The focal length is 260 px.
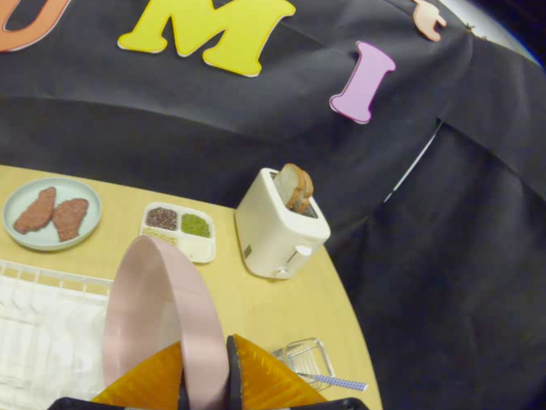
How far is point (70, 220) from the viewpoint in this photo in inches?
15.45

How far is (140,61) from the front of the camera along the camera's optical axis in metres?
0.46

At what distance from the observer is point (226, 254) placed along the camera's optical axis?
0.54 metres

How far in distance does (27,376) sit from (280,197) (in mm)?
578

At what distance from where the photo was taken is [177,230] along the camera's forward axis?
0.52 meters

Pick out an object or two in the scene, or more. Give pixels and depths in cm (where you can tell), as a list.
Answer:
- spoon [337,381]: 27.9 cm
- small wire basket [306,360]
- white toaster [278,231]: 47.5 cm
- pale wooden tabletop [255,305]: 46.4 cm
- pink plate [166,321]

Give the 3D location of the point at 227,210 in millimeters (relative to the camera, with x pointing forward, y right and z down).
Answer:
(683, -119, 15)

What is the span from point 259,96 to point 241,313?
0.57 m

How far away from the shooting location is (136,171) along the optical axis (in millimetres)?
634

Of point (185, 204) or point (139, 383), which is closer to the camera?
point (139, 383)

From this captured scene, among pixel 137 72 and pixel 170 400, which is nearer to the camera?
pixel 170 400

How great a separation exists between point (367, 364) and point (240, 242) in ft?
1.43

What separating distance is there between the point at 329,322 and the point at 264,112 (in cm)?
59.1

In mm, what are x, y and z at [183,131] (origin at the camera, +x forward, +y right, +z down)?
(613, -214, -217)

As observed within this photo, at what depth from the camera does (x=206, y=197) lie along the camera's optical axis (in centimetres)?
75.3

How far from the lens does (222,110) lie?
0.61 m

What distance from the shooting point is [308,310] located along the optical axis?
0.51 metres

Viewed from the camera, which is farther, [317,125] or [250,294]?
[317,125]
